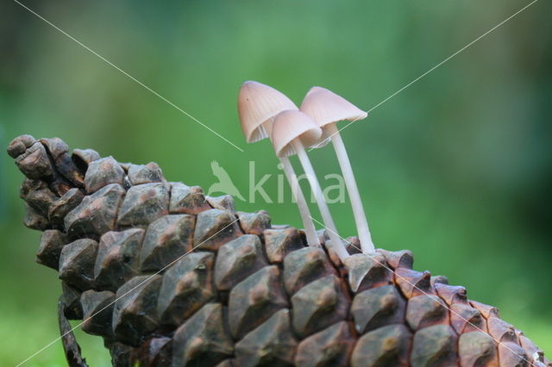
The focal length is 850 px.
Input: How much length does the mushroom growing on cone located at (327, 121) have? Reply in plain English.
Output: The object referred to as the mushroom growing on cone located at (327, 121) is roughly 34 millimetres long.
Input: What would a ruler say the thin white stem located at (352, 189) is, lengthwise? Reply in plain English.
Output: In real life, the thin white stem located at (352, 189) is about 27 millimetres long.
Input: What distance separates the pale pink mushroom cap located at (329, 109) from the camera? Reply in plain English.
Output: From the lens, the pale pink mushroom cap located at (329, 109) is about 169 millimetres away.
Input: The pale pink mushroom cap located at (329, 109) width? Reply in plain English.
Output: The pale pink mushroom cap located at (329, 109) has a width of 13 millimetres.
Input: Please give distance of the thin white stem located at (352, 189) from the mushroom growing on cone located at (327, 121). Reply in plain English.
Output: The thin white stem located at (352, 189) and the mushroom growing on cone located at (327, 121) sit about 15 millimetres from each other.
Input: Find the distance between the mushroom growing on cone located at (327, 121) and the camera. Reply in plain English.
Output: The estimated depth of the mushroom growing on cone located at (327, 121) from the camera is 169 millimetres.
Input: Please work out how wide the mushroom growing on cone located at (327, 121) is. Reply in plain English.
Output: The mushroom growing on cone located at (327, 121) measures 12 millimetres across.
